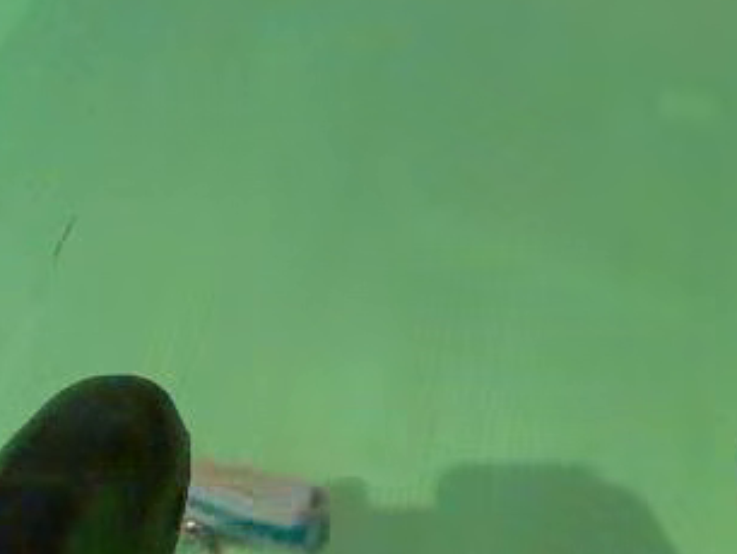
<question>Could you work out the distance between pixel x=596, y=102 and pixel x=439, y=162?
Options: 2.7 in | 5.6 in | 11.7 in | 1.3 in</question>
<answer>2.7 in</answer>
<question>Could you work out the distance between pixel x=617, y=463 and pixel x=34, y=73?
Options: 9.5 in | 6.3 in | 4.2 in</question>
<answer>9.5 in</answer>
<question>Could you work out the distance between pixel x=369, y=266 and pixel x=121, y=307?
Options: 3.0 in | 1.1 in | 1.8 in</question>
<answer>3.0 in</answer>
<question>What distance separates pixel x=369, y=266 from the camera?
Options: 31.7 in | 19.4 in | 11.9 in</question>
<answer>11.9 in</answer>
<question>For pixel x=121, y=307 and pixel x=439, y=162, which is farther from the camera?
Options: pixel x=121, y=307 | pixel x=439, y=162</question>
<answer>pixel x=439, y=162</answer>
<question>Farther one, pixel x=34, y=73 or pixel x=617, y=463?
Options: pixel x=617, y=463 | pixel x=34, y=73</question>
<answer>pixel x=34, y=73</answer>
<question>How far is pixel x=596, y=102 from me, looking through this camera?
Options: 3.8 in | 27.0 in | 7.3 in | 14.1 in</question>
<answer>14.1 in</answer>
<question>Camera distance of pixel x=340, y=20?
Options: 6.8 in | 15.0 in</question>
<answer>15.0 in</answer>
